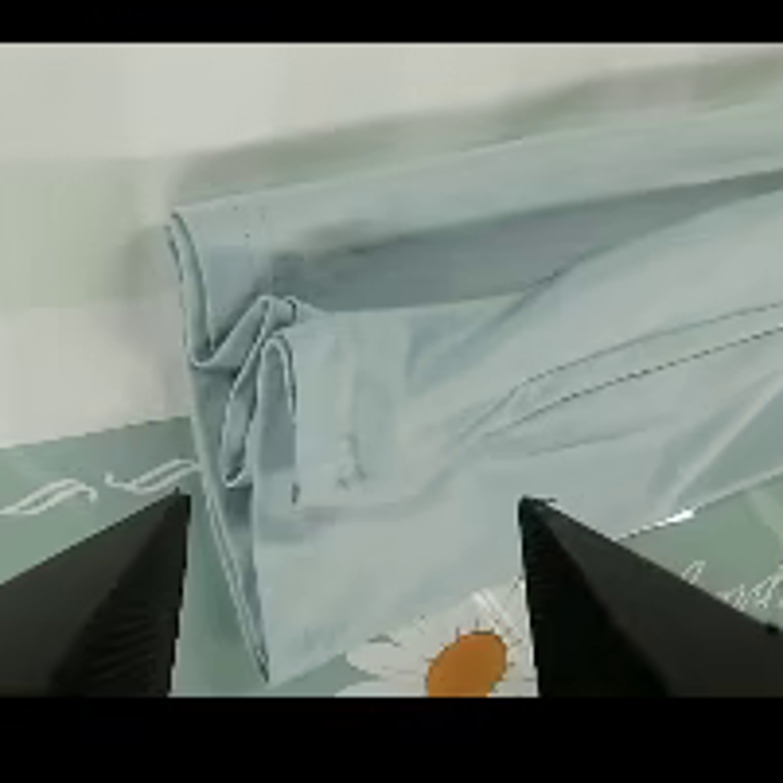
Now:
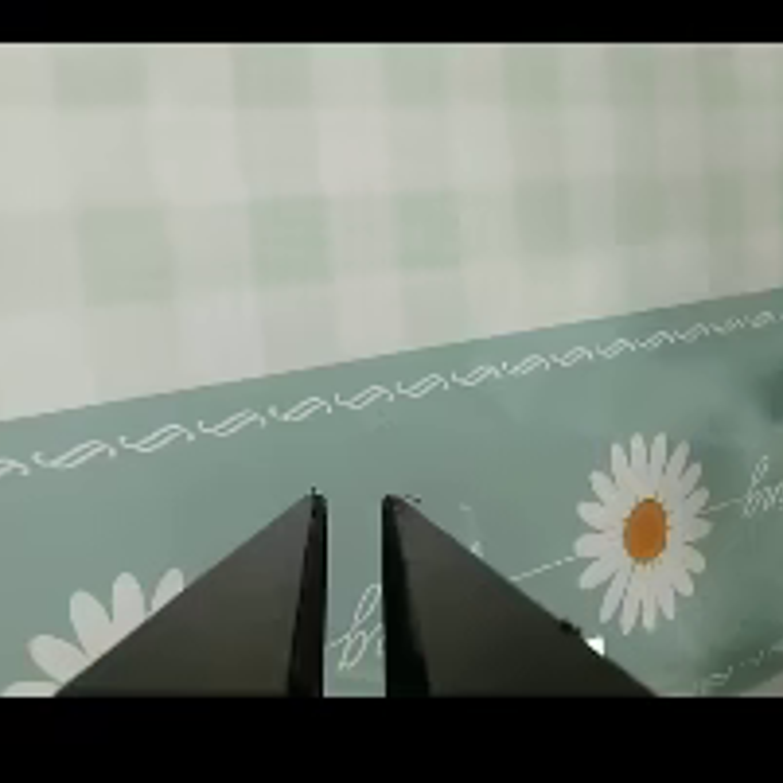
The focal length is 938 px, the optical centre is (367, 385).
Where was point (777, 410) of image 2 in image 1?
out of view
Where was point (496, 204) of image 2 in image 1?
out of view
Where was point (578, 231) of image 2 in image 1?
out of view
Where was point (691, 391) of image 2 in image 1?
out of view
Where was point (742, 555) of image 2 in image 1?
out of view
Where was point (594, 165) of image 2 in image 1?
out of view
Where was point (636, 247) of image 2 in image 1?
out of view
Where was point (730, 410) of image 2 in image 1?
out of view
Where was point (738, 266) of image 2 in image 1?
out of view
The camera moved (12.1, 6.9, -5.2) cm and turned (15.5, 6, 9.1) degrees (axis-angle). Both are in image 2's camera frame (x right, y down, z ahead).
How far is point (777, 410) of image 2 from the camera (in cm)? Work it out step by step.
Match in image 1: out of view, so can't triangulate
Estimated depth ≈ 61.5 cm
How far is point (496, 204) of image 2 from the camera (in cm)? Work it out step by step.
Match in image 1: out of view, so can't triangulate
Estimated depth ≈ 47.9 cm
